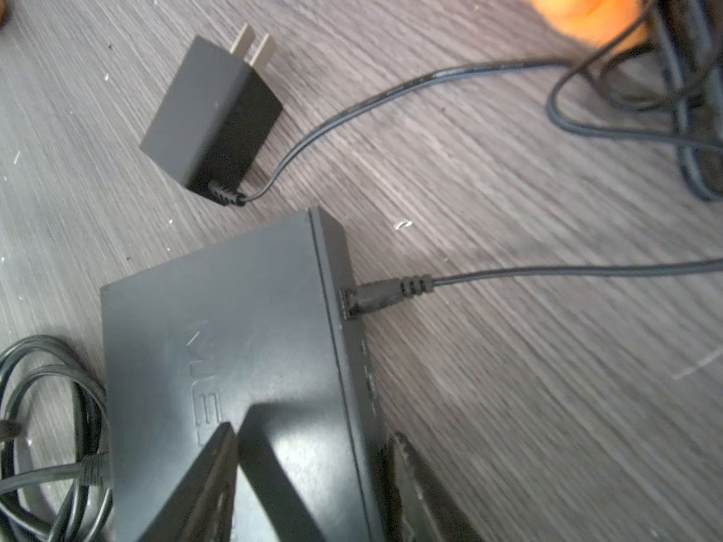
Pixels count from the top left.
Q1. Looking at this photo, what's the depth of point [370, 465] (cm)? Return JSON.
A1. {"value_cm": 8.3}

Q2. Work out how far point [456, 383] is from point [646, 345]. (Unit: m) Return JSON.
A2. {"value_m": 0.049}

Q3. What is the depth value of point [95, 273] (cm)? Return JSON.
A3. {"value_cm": 15.1}

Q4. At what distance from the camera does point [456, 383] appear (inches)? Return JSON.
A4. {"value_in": 4.0}

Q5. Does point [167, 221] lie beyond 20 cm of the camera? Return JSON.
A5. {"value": false}

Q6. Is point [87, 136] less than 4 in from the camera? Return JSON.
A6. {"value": false}

